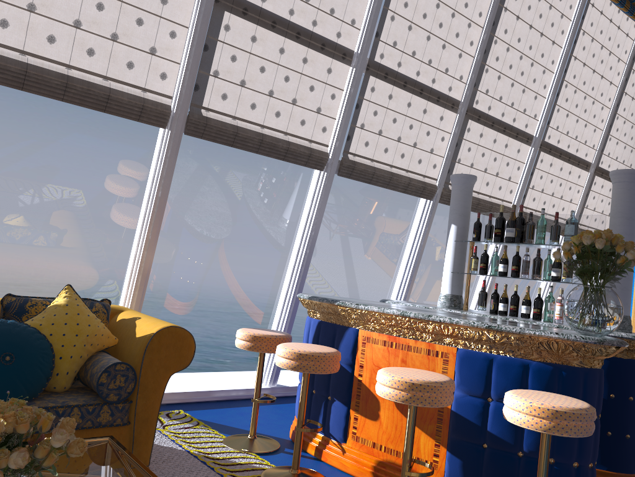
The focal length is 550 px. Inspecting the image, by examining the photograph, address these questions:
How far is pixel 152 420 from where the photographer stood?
3028 mm

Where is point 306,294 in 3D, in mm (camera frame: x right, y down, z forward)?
(-170, 367, 4019)

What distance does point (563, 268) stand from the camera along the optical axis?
12.9 feet

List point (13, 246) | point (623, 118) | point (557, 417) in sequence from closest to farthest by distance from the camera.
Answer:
point (557, 417) < point (623, 118) < point (13, 246)

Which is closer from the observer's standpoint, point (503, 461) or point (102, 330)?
point (503, 461)

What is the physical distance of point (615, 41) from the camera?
7.24 m

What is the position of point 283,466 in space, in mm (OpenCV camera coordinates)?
(-288, 1382, 3432)

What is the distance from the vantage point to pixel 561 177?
7376 millimetres

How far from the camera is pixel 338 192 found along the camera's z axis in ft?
89.8

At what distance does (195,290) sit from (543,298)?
2207cm

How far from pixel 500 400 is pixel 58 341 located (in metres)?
2.38

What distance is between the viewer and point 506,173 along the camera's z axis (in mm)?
6645

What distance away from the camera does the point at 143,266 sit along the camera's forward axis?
4.22 meters

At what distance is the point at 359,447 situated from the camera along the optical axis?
3.45 m

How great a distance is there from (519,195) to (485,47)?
1.96 m

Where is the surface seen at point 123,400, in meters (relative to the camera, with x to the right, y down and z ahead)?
(-1.10, 0.83, 2.93)

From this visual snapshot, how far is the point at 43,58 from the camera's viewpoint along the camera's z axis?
11.4ft

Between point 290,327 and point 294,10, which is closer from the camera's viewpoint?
point 294,10

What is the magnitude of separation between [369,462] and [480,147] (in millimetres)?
4027

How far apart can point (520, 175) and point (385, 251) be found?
21.1m

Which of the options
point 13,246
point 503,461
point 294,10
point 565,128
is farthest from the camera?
point 13,246

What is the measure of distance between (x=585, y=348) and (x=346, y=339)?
1457 mm
